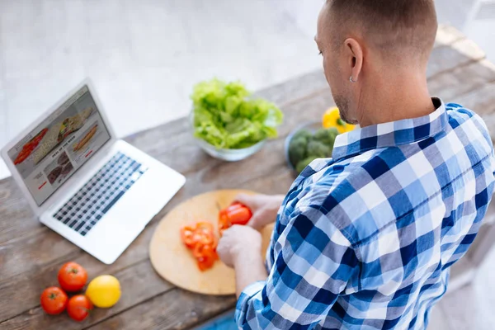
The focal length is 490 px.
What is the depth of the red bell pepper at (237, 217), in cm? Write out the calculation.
Endpoints: (218, 226), (252, 213)
Real size: about 10.6 cm
Size in pixels = sqrt((252 - 218)^2 + (226 - 213)^2) = 36 px
Depth = focal length * real size / size in pixels = 490 * 10.6 / 36 = 144.3 cm
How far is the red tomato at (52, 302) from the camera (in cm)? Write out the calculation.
Endpoints: (54, 286), (54, 315)
Real size: about 7.2 cm
Size in pixels = 315 - 286 = 29 px
Depth = focal length * real size / size in pixels = 490 * 7.2 / 29 = 121.7 cm
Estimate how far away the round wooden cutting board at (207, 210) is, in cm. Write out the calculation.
Endpoints: (149, 242), (269, 241)
Real size: about 33.4 cm
Size in pixels = sqrt((269 - 149)^2 + (242 - 241)^2) = 120 px
Depth = focal length * real size / size in pixels = 490 * 33.4 / 120 = 136.4 cm
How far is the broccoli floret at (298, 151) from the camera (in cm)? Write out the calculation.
Endpoints: (298, 137), (295, 165)
Real size: about 8.9 cm
Size in pixels = sqrt((298 - 295)^2 + (165 - 137)^2) = 28 px
Depth = focal length * real size / size in pixels = 490 * 8.9 / 28 = 155.8 cm
